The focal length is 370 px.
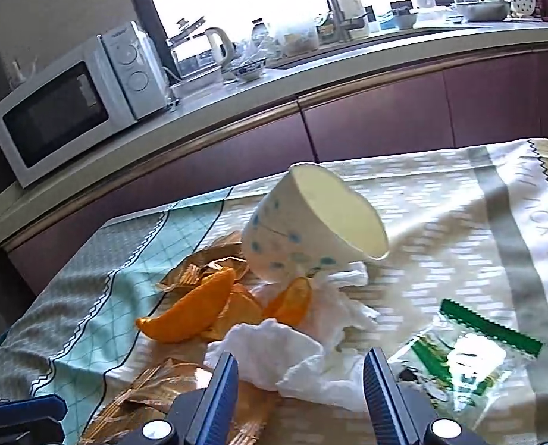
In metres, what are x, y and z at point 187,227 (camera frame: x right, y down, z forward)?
(-0.100, 0.004, 0.413)

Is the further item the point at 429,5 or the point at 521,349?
the point at 429,5

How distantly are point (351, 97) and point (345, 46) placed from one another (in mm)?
502

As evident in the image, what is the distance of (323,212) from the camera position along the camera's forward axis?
0.662ft

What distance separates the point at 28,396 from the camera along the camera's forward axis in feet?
0.81

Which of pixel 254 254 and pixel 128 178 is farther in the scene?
pixel 128 178

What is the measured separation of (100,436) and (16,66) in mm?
1105

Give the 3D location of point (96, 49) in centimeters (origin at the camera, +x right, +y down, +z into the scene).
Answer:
(-41.0, -40.9, 70.6)

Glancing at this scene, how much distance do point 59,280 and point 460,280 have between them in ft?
1.50

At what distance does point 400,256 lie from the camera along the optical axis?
244 mm

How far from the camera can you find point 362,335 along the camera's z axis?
7.87 inches

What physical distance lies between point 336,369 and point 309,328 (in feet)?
0.09

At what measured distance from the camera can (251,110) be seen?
2.249ft

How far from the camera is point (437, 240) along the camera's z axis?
24.4 cm

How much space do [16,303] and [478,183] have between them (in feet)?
3.03

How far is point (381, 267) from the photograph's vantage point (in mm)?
244

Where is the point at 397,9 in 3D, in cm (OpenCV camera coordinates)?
(41.9, -78.3, 110.0)

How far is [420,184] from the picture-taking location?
0.32m

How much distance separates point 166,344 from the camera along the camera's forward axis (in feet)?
0.82

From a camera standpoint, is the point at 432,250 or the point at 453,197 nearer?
the point at 432,250

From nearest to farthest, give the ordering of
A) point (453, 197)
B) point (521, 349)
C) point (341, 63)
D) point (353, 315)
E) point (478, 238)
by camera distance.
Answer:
point (521, 349) → point (353, 315) → point (478, 238) → point (453, 197) → point (341, 63)

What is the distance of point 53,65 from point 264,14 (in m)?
0.71

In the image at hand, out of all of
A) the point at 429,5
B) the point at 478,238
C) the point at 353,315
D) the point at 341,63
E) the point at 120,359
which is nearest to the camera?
the point at 353,315
